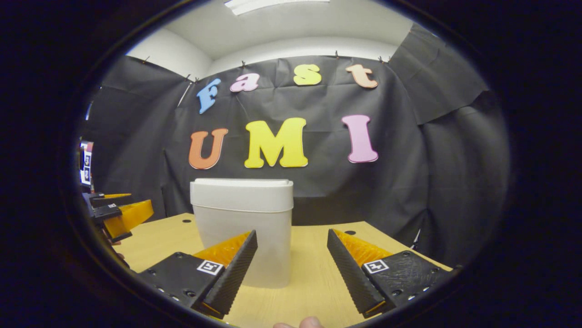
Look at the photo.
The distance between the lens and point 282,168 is 30 in.
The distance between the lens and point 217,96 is 34 in.
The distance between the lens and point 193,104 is 36 in.
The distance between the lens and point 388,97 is 25 in.
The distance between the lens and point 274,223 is 9 in.
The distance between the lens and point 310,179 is 29 in.
